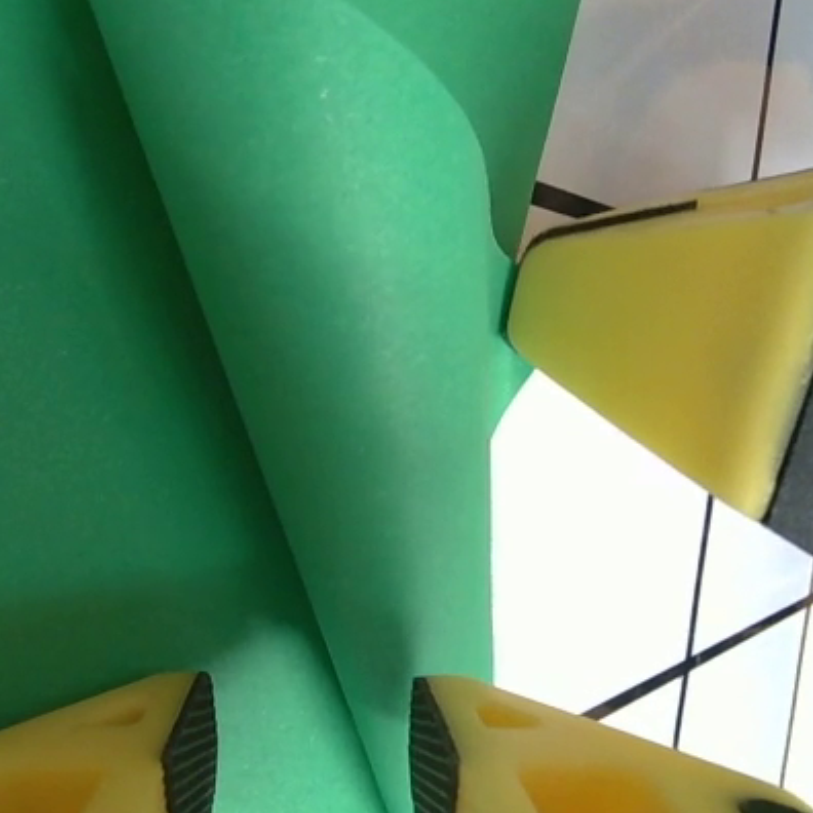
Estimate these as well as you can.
Right or left: which way to slide the gripper toward the paper located at (x=58, y=329)?
Answer: Left
Operator here: in the gripper camera, should I jog up or down to aim at the paper located at (x=58, y=329)?
Answer: Up
What forward advance puts the fingertips level with the paper located at (x=58, y=329)?
Answer: 6 mm
